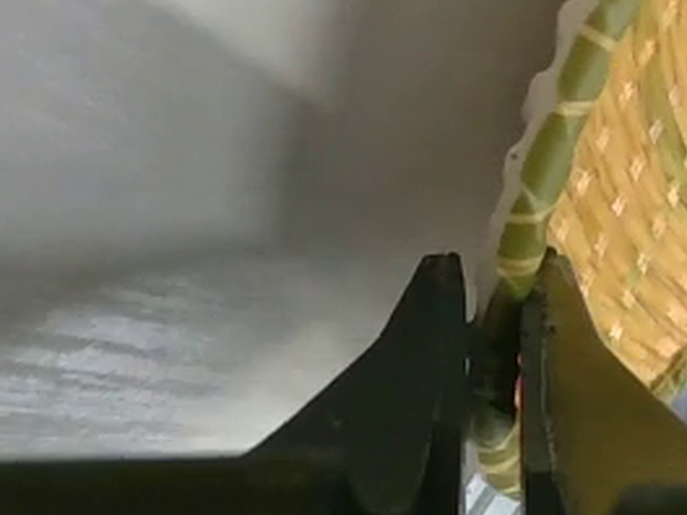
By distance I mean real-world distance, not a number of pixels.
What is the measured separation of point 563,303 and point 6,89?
0.212ft

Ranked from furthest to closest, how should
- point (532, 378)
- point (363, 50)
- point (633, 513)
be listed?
point (363, 50)
point (532, 378)
point (633, 513)

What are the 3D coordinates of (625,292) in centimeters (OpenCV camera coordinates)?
(5.4, 0.7, 19.2)

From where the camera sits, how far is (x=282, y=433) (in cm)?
8.9

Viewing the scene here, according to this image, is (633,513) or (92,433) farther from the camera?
(92,433)

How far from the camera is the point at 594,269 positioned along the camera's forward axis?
6.98 inches

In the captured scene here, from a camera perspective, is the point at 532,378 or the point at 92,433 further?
the point at 92,433

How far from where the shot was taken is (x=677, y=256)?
0.20 metres

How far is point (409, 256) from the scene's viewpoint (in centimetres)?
15.7

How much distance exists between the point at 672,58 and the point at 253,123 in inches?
3.07

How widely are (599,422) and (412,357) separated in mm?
24

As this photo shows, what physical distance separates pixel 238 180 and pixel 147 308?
0.058 feet

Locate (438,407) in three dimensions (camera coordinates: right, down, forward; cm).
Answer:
(0.9, 1.3, 9.2)

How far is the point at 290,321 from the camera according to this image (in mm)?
143

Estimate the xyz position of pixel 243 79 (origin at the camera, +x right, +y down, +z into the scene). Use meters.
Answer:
(-0.010, -0.019, 0.110)

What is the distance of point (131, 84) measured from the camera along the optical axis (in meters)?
0.10

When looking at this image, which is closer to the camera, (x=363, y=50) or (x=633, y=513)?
(x=633, y=513)

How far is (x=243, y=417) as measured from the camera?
0.487 feet

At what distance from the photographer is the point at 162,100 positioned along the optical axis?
0.10 m

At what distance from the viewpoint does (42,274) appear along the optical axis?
10.6 cm

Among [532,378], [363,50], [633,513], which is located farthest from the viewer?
[363,50]

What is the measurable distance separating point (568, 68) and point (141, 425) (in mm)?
68

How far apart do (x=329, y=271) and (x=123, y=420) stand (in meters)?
0.03
